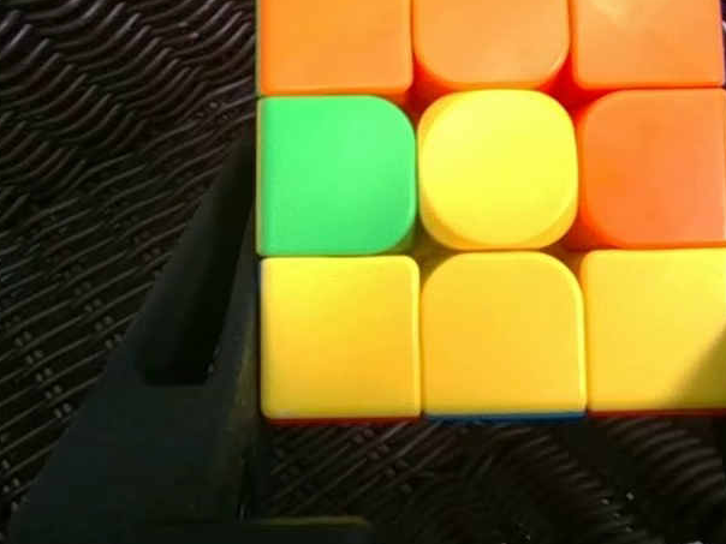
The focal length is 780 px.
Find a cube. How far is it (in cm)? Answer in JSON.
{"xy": [337, 139], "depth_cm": 9.9}
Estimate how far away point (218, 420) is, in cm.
8.0
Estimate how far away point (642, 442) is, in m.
0.17
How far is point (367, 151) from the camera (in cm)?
9.8
